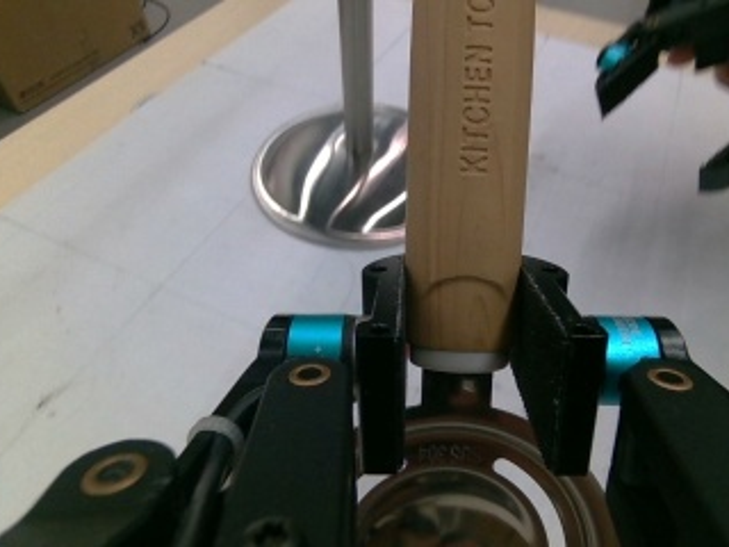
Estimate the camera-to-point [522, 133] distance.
8.0 centimeters
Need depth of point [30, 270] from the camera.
29.9 centimeters
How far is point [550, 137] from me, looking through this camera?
37.0 centimeters
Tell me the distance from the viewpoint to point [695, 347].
25.8 centimeters
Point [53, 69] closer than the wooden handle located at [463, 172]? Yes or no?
No
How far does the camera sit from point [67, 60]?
146.4 centimeters
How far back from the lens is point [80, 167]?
35.3 centimeters
